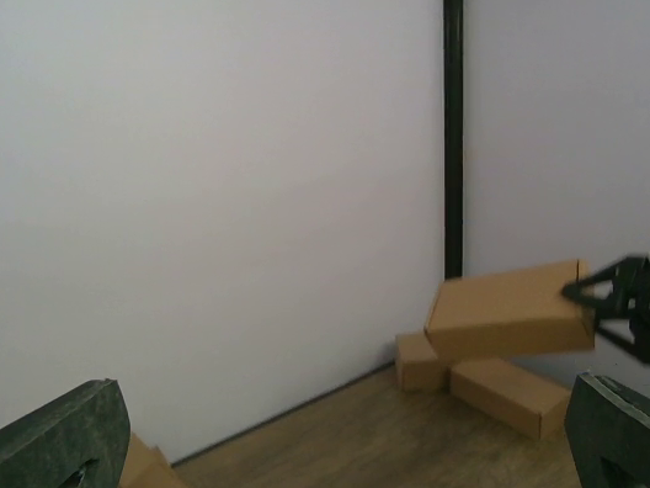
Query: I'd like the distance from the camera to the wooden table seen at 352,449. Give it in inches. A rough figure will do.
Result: It's about 30 in away.
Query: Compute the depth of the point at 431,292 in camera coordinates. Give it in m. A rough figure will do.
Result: 1.09 m.
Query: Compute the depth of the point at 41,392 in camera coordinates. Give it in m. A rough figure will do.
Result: Roughly 0.65 m.
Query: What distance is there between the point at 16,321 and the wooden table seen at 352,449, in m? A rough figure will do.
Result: About 0.50 m.
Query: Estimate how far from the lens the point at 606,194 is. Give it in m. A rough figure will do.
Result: I'd say 0.80 m.
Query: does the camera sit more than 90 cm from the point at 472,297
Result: nope
